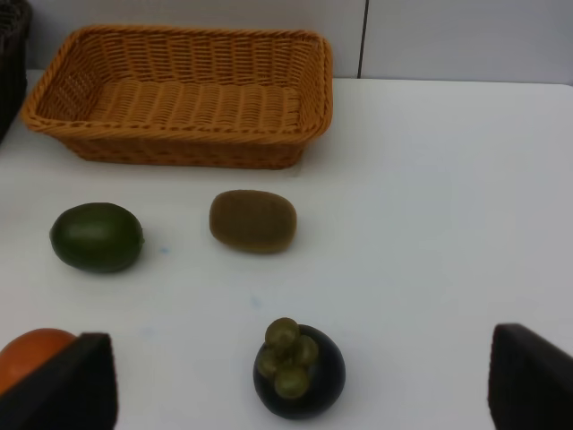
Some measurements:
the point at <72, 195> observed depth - 52.5 cm.
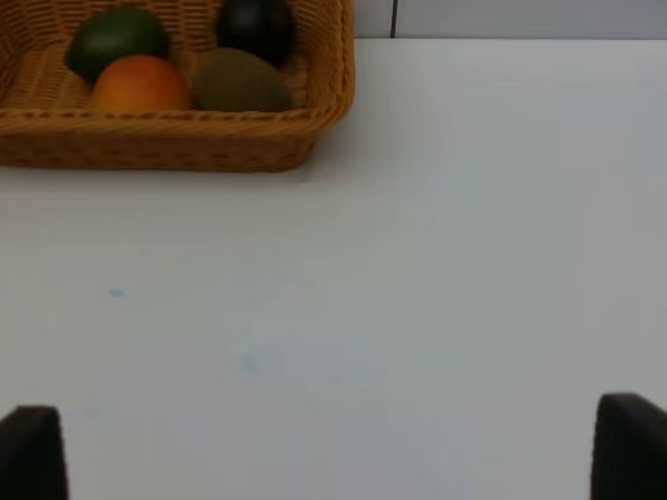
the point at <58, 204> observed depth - 47.9 cm.
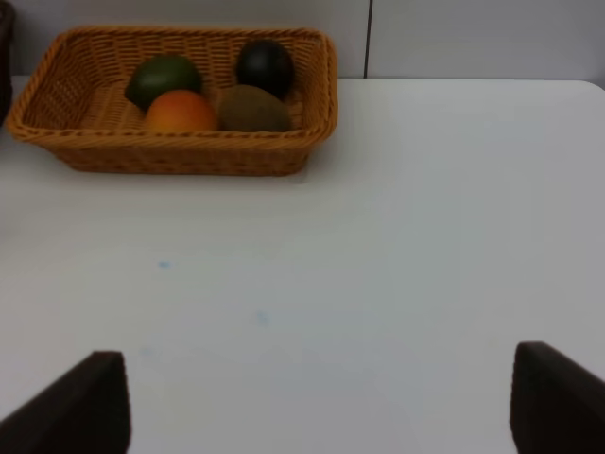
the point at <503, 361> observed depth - 41.0 cm.
